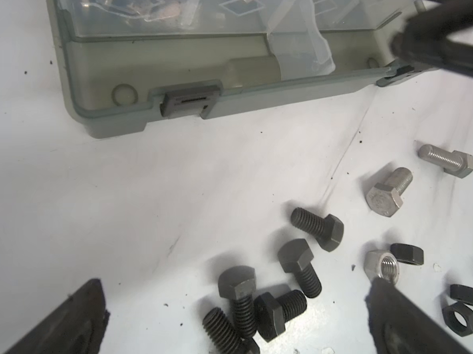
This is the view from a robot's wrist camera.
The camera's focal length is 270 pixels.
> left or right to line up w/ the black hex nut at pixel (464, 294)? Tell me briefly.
right
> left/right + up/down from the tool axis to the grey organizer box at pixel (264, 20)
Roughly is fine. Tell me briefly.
I'd say 2 cm to the right and 7 cm up.
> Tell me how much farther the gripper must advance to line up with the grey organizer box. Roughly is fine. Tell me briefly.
16 cm in the pointing direction.
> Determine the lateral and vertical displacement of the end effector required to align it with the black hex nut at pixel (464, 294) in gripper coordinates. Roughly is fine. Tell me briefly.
Go 20 cm to the right and 13 cm down.
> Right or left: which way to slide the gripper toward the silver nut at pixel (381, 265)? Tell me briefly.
Right!
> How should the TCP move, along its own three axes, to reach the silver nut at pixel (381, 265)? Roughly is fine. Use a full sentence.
Go 12 cm to the right, 9 cm down and 9 cm forward.
